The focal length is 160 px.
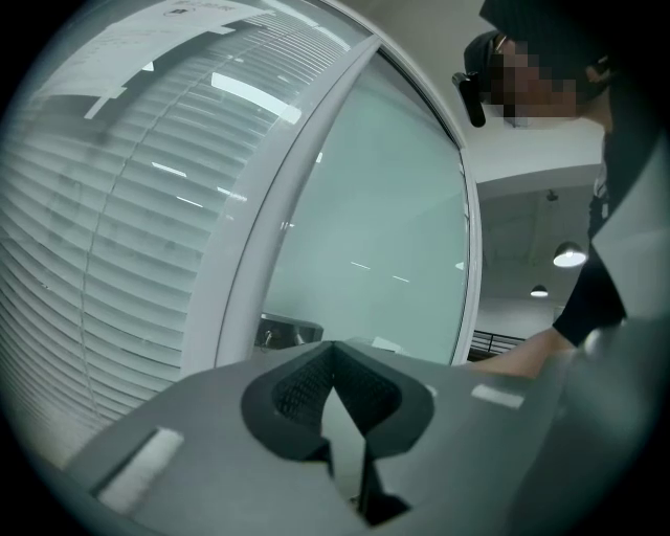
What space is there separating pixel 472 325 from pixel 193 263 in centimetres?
99.0

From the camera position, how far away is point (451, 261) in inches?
20.29

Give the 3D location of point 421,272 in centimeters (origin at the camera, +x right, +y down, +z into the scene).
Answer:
(21.8, 1.5, 37.5)

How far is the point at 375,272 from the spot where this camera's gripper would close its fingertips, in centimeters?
19.2

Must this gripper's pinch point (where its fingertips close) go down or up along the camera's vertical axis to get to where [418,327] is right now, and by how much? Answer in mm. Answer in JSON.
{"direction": "down", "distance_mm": 106}

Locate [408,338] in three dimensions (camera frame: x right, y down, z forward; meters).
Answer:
(0.181, 0.180, 0.355)

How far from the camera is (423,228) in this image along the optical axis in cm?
38.5

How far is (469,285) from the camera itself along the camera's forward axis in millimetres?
618

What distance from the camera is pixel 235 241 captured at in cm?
12.6

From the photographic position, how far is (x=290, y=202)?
0.165 meters

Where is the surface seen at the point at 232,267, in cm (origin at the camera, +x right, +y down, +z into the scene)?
(-9.1, 0.0, 12.5)

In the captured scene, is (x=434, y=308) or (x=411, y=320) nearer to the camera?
(x=411, y=320)

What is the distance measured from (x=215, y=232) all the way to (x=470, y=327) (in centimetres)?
94.7

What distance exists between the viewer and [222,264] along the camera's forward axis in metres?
0.120

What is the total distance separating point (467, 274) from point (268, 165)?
0.869 m

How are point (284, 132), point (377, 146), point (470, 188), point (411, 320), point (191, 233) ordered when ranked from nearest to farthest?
point (191, 233) < point (284, 132) < point (377, 146) < point (411, 320) < point (470, 188)

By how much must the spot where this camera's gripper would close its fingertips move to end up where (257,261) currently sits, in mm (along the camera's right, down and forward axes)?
(-82, -59, 29)

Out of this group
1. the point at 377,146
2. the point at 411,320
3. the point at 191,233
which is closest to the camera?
the point at 191,233

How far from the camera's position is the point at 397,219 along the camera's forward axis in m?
0.317

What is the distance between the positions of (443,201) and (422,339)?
0.480 m

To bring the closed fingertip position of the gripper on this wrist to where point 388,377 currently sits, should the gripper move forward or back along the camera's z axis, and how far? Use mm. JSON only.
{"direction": "back", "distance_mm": 55}

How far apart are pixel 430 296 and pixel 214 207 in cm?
50.7

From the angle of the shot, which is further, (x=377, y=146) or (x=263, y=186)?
(x=377, y=146)

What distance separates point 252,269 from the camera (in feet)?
0.446

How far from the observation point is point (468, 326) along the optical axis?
59.2cm

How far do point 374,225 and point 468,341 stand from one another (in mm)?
792

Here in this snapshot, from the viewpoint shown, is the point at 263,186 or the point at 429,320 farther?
the point at 429,320
